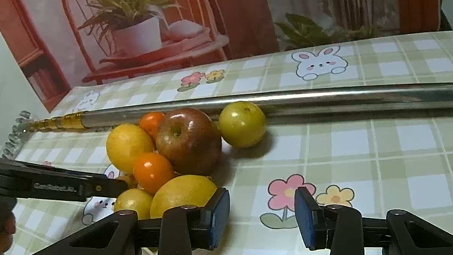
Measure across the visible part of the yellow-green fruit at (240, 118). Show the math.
Physical span ≈ 4.6 cm
Opposite edges: (236, 101), (247, 147)
Span in pixels = sqrt((247 - 236)^2 + (147 - 101)^2) = 47 px
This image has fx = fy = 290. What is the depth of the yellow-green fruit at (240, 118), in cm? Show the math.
Distance from the camera = focal length * physical span / span in pixels = 290 * 4.6 / 47 = 28.4 cm
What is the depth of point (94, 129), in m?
0.418
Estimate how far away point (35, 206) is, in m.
0.313
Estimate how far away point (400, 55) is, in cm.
35.5
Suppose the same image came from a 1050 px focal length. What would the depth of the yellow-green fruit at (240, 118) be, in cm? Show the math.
Distance from the camera = focal length * physical span / span in pixels = 1050 * 4.6 / 47 = 102.8 cm
